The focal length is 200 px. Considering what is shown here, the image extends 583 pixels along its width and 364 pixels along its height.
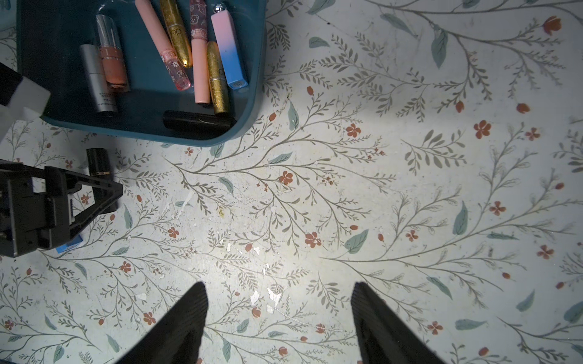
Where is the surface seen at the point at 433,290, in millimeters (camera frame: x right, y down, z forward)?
(171, 119, 231)

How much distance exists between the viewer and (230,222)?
256mm

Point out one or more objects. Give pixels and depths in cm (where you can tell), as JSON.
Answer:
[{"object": "table", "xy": [347, 189], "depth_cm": 23.5}, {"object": "storage box", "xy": [189, 140]}]

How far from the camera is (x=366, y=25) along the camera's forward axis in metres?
0.219

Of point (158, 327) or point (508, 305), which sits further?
point (508, 305)

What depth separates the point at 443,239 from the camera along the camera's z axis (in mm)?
225

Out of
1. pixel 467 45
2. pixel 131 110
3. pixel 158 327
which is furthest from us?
pixel 131 110

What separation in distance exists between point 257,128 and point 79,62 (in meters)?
0.218

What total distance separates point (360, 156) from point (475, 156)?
0.116 m

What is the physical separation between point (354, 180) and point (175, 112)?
0.217m

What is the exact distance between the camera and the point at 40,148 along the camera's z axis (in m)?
0.282

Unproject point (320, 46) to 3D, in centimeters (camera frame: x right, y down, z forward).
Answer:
(4.3, -13.7, 22.7)

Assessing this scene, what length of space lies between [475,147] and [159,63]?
0.366m

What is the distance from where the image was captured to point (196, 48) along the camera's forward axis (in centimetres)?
22.3

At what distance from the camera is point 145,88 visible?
9.91 inches

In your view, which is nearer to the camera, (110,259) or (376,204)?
(376,204)

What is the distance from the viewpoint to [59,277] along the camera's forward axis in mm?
296

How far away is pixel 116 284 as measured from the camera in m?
0.284
